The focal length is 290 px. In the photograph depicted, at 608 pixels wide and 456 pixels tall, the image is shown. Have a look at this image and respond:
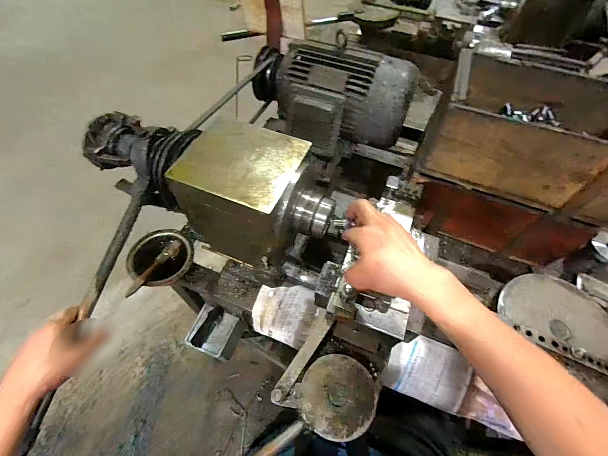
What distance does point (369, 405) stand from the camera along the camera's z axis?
0.38 m

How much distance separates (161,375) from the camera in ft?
3.84

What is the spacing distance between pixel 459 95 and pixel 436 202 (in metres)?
0.26

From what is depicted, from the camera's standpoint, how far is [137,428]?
1081 millimetres

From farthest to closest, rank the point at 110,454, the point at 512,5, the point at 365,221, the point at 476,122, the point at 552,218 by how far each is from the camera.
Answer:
the point at 110,454 > the point at 512,5 > the point at 552,218 > the point at 476,122 > the point at 365,221

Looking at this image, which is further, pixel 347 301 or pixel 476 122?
pixel 476 122

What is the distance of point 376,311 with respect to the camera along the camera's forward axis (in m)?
0.42

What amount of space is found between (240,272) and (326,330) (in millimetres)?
295

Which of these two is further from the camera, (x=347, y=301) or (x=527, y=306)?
(x=527, y=306)

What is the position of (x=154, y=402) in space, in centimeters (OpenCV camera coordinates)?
(-57.4, 66.6, 112.3)

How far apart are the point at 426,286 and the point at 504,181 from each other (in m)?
0.37

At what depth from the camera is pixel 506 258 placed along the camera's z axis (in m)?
0.68

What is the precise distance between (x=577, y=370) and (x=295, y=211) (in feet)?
1.58

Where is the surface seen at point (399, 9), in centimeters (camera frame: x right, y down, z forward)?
(36.0, -82.8, 111.2)

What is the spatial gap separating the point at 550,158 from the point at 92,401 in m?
1.59

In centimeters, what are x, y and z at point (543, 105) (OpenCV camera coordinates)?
(49.6, -25.4, 60.8)

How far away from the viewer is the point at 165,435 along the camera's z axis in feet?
3.50

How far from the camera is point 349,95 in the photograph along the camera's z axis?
62.8 cm

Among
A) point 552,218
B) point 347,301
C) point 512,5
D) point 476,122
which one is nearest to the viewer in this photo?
point 347,301

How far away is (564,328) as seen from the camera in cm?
46.8

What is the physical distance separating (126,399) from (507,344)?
4.466 ft

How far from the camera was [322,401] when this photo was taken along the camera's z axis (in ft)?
1.27

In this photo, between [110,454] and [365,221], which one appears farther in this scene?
[110,454]
